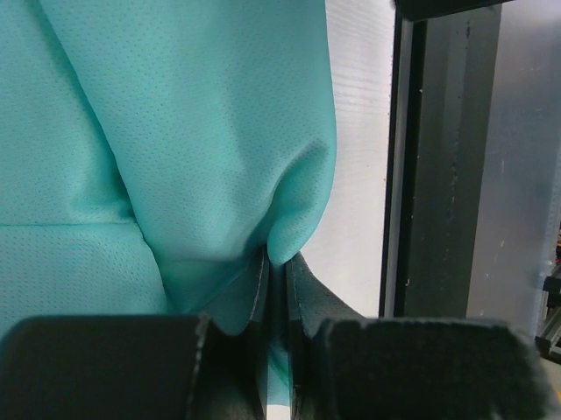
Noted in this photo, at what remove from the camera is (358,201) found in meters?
0.23

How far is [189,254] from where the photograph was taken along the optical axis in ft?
0.40

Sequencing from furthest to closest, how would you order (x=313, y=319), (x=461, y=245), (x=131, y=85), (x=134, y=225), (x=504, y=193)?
(x=504, y=193), (x=461, y=245), (x=134, y=225), (x=131, y=85), (x=313, y=319)

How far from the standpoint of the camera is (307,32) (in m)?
0.11

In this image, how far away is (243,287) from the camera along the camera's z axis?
98mm

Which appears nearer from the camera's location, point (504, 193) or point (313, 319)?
point (313, 319)

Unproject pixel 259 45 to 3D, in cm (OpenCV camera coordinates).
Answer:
(-0.6, -5.6, 11.1)

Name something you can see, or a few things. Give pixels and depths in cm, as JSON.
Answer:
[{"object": "teal cloth", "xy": [202, 157], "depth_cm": 11.2}]

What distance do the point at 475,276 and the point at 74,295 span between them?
0.40m

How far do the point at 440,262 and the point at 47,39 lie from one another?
323 millimetres

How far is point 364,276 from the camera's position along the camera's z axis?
0.800ft

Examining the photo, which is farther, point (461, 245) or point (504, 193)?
point (504, 193)

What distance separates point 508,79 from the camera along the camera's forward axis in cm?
36.1

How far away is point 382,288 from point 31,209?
9.30 inches

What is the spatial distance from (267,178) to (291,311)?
0.06m

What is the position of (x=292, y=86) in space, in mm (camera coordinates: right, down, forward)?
(5, -44, 114)

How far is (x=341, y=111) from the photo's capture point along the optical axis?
202 millimetres

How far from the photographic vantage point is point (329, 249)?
0.699 feet
